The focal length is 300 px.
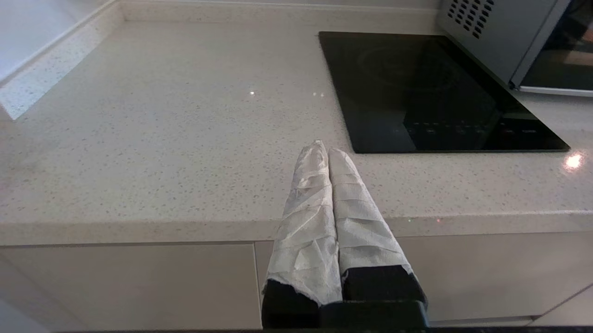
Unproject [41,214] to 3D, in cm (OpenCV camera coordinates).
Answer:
(-27.2, 4.8, 32.0)

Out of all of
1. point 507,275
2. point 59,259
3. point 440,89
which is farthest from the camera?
point 440,89

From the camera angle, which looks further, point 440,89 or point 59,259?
point 440,89

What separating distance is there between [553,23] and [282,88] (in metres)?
0.42

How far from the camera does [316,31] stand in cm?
73.6

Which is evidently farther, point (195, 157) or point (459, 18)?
point (459, 18)

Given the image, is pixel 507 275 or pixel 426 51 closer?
pixel 507 275

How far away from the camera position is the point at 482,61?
0.59 meters

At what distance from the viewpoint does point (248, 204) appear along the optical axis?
13.33 inches

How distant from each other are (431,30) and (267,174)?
643mm

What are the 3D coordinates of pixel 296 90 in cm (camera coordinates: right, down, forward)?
(0.1, -13.7, 52.2)

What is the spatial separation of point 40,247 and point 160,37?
20.28 inches

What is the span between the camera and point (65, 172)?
365mm

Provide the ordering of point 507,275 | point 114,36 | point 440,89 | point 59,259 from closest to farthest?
point 59,259, point 507,275, point 440,89, point 114,36

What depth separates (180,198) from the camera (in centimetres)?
34.3

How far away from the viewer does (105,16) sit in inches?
26.21

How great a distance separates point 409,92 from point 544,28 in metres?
0.21

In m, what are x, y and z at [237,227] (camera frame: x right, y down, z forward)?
(-0.063, 0.062, 0.325)

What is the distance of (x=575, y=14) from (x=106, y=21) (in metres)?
0.86

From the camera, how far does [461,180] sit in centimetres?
37.8

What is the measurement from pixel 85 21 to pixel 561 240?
0.89 meters

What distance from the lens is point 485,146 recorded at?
42.6cm

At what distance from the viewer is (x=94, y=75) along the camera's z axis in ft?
1.74
